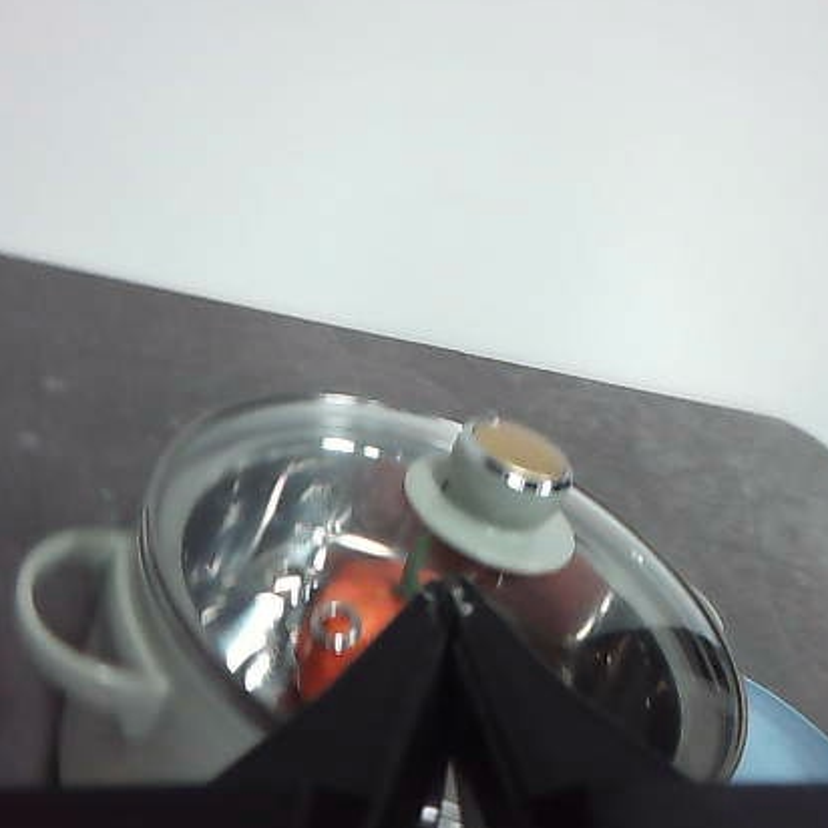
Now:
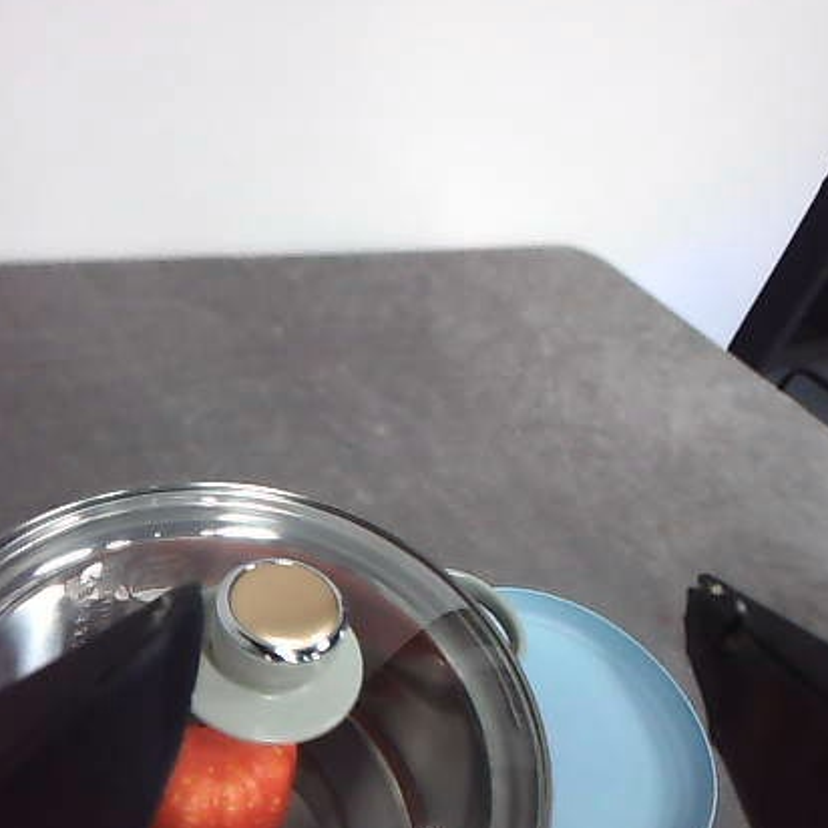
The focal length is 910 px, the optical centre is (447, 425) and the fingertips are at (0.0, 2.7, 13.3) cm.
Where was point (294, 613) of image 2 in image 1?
[526, 455]
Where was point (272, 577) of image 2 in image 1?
[509, 433]
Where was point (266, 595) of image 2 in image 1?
[504, 439]
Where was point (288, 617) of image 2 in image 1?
[520, 456]
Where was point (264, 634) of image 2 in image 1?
[499, 457]
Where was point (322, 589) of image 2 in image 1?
[550, 453]
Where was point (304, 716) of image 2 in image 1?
[516, 554]
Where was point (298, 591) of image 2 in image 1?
[531, 446]
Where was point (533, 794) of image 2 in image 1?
[727, 730]
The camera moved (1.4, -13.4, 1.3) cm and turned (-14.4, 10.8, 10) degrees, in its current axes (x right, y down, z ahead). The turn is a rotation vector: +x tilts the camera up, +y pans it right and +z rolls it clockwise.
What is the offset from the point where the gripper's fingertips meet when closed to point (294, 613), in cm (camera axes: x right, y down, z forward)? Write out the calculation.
Same point in image 1: (526, 455)
Lens distortion: small
With the camera's turn undone = (526, 455) rotated by (14.4, -10.8, -10) degrees = (337, 224)
Parallax in y = 224 - 613 = -389 px
Pixels from centre = 224 - 425 = -201 px
Depth = (focal length * move down - pixels from centre * move ahead) / parallax = (910 * (-13.4) - (-201) * 1.3) / (-389) = (-12194 - (-261.3)) / (-389) = -11932.7 / (-389) = 30.7 cm
Right of the camera = (x - centre x) * depth / focal length = (294 - 447) * 30.7 / 910 = -5.2 cm
Down from the camera = (y - centre y) * depth / focal length = (613 - 425) * 30.7 / 910 = 6.3 cm
From the fingertips = (right, down, depth) - fingertips = (-5.2, 6.3, 30.7) - (0.0, 2.7, 13.3) = (-5.2, 3.6, 17.4) cm
Between the fingers? no
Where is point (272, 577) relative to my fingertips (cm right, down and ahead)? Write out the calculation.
Same point in image 1: (509, 433)
Lens distortion: small
With the camera's turn undone = (509, 433) rotated by (14.4, -10.8, -10) degrees = (316, 204)
Parallax in y = 204 - 577 = -373 px
Pixels from centre = 204 - 425 = -221 px
Depth = (focal length * move down - pixels from centre * move ahead) / parallax = (910 * (-13.4) - (-221) * 1.3) / (-373) = (-12194 - (-287.3)) / (-373) = -11906.7 / (-373) = 31.9 cm
Right of the camera = (x - centre x) * depth / focal length = (272 - 447) * 31.9 / 910 = -6.1 cm
Down from the camera = (y - centre y) * depth / focal length = (577 - 425) * 31.9 / 910 = 5.3 cm
From the fingertips = (right, down, depth) - fingertips = (-6.1, 5.3, 31.9) - (0.0, 2.7, 13.3) = (-6.1, 2.6, 18.6) cm
Between the fingers? no
